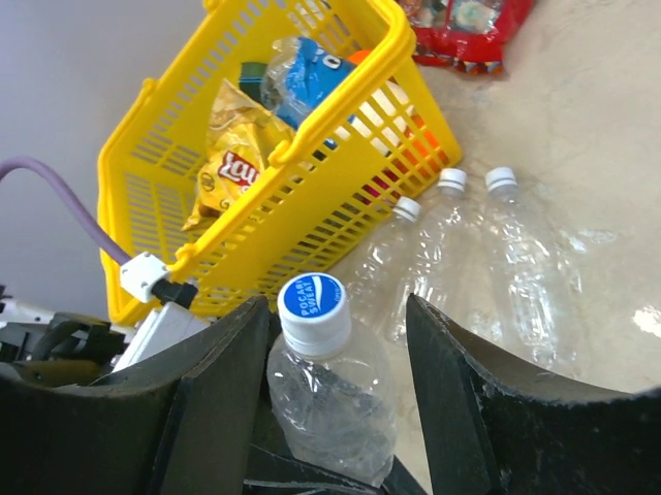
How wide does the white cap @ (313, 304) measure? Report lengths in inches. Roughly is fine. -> Best guess: 1 inch.
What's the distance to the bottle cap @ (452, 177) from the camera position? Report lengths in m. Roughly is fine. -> Approximately 0.47 meters.
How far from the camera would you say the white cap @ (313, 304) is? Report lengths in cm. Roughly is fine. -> I'd estimate 17 centimeters.
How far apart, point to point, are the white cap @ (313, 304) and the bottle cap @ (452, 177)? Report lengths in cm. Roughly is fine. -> 35 centimeters
